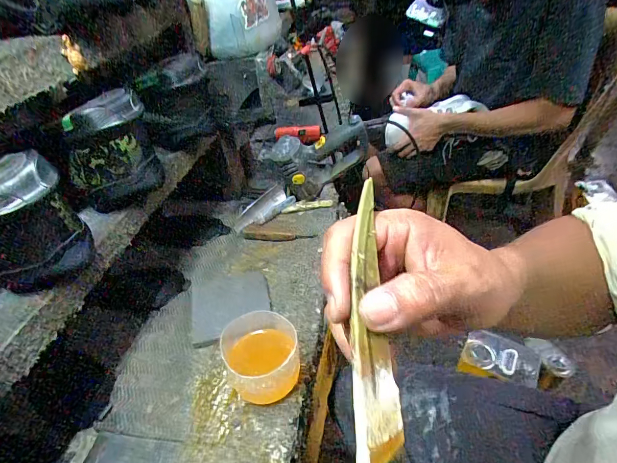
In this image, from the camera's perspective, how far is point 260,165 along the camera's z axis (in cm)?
75.6

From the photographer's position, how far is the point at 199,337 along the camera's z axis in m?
0.52

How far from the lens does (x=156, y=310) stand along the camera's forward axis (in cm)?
57.8

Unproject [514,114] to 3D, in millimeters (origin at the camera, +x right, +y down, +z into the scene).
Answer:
(513, -290, 891)

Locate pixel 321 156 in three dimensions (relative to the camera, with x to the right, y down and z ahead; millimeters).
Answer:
(28, -160, 764)

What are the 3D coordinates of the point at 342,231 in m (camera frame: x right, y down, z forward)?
(0.018, 0.000, 0.182)

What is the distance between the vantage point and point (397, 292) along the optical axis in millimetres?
162

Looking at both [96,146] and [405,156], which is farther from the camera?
[405,156]

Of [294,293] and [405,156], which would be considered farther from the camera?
[405,156]

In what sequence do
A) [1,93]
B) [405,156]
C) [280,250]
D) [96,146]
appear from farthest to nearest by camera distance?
[405,156] > [280,250] > [96,146] > [1,93]

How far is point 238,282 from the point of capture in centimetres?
59.0

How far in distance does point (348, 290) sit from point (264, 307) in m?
0.41

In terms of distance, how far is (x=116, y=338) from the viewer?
20.91 inches

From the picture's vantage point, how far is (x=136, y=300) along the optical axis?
56.9 centimetres

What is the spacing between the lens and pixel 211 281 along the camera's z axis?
596 millimetres

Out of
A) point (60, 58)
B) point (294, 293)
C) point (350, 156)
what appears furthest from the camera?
point (350, 156)

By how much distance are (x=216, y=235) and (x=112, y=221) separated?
219 mm

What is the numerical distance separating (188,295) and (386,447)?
0.50 metres

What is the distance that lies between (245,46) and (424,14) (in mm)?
395

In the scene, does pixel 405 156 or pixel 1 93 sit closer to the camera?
pixel 1 93

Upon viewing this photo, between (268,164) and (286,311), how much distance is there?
0.34 meters

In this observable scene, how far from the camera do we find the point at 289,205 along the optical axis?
2.404ft

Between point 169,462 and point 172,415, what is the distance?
52mm
